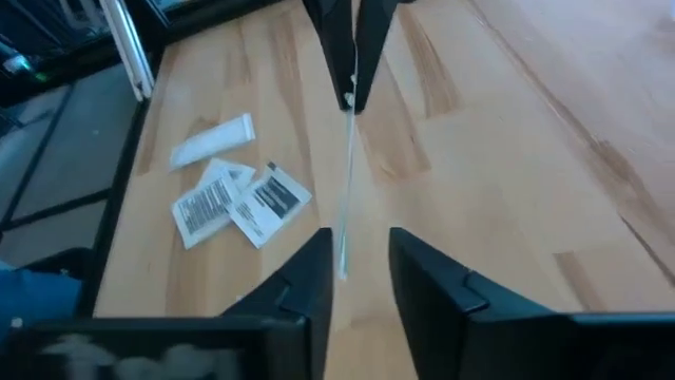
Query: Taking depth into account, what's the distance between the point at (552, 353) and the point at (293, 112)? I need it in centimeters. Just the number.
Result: 30.4
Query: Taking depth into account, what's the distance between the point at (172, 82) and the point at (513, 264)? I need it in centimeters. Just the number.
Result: 41.2
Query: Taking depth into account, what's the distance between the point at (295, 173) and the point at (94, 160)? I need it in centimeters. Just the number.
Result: 199.0
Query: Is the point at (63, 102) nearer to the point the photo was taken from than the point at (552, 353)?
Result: No.
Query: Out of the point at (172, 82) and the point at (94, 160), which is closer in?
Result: point at (172, 82)
